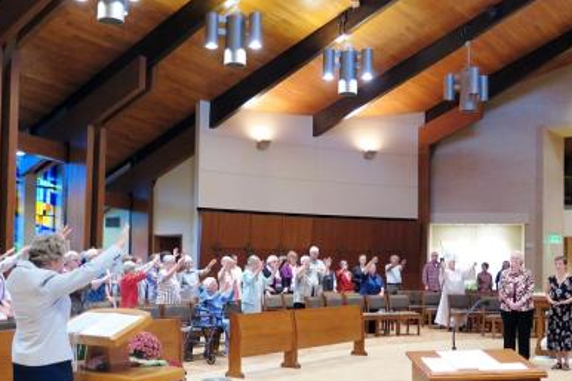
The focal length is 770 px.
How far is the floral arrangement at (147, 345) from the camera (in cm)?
430.9
